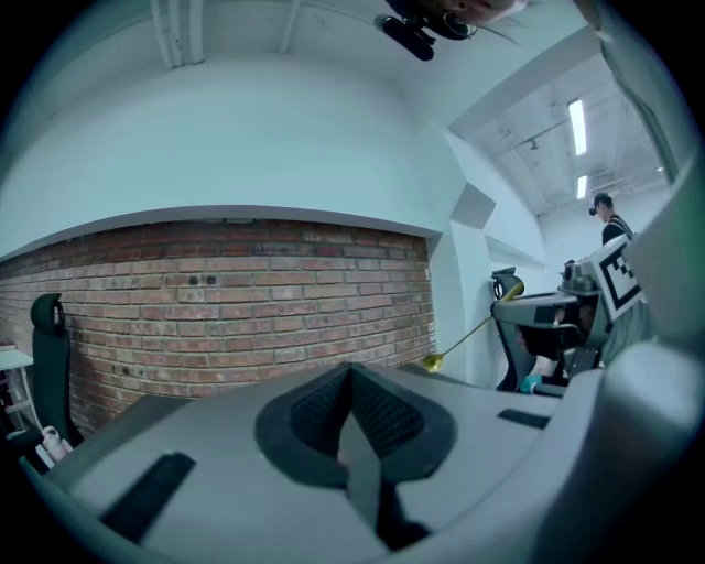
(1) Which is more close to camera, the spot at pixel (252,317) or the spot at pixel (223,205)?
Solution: spot at pixel (223,205)
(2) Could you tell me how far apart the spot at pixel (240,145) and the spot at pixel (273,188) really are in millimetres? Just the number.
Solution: 254
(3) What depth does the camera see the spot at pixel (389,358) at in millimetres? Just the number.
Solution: 735
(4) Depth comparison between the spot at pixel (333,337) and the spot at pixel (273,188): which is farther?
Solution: spot at pixel (333,337)
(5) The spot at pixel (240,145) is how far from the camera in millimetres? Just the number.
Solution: 451
